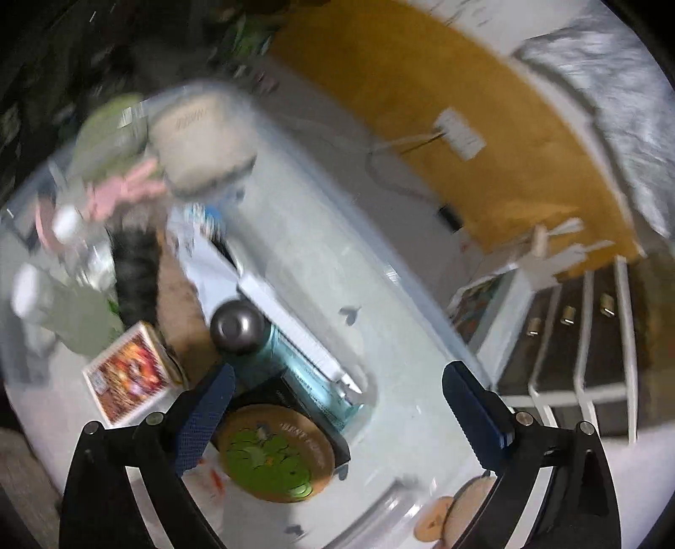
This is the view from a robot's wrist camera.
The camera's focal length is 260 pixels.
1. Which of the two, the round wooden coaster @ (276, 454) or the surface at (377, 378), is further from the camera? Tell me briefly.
The surface at (377, 378).
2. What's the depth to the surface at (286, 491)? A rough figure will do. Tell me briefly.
About 149 mm from the camera.
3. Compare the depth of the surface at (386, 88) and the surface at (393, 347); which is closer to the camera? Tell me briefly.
The nearer one is the surface at (393, 347).
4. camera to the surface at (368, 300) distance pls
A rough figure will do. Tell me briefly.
Around 361 mm.
